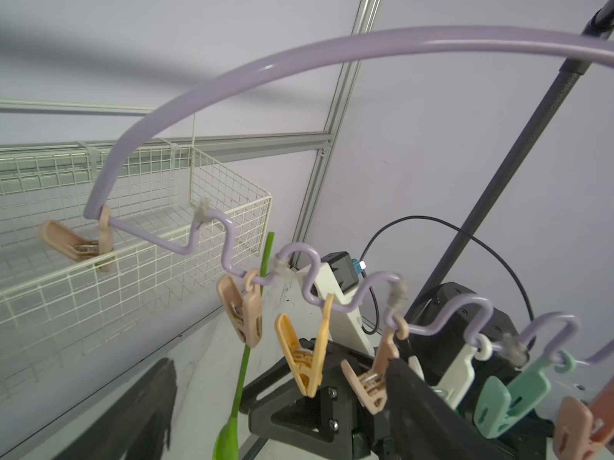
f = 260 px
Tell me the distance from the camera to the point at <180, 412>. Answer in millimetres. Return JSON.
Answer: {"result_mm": 427}
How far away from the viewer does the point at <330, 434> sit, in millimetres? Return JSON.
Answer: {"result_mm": 195}
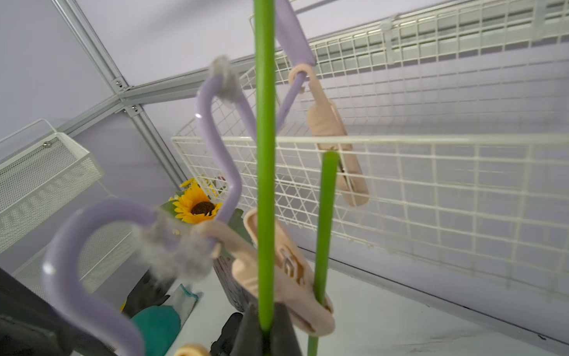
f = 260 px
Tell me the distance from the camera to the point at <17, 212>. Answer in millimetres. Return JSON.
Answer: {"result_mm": 386}
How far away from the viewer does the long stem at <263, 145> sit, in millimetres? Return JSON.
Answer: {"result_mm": 64}
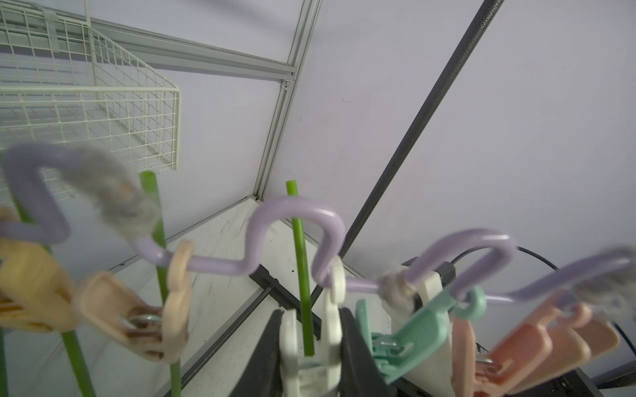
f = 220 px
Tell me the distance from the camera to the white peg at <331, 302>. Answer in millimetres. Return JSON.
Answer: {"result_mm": 87}
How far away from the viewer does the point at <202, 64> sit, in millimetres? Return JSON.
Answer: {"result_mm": 372}
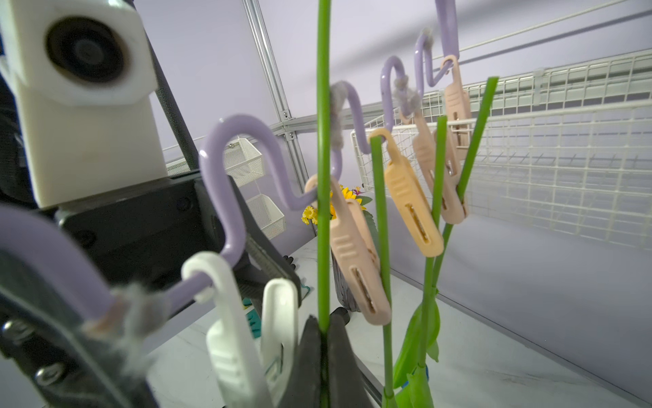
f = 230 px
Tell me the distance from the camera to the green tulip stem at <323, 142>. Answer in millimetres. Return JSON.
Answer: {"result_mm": 79}
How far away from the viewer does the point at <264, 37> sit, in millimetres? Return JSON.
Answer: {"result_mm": 652}
